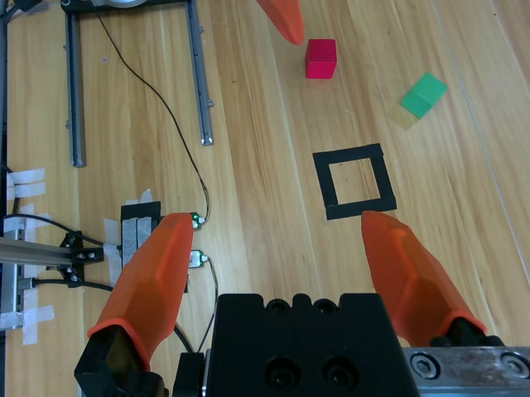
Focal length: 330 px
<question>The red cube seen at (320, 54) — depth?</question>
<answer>About 47.1cm</answer>
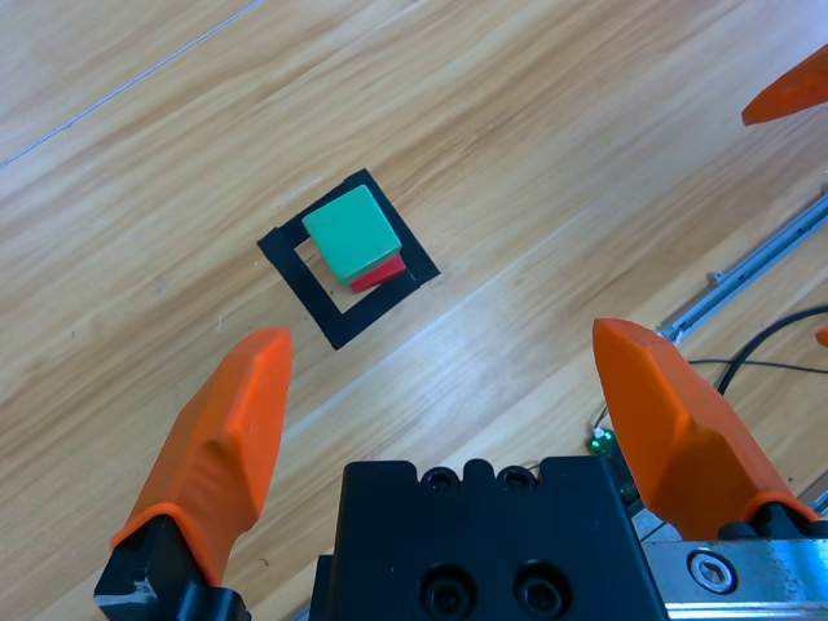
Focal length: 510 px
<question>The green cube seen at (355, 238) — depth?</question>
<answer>About 31.7cm</answer>
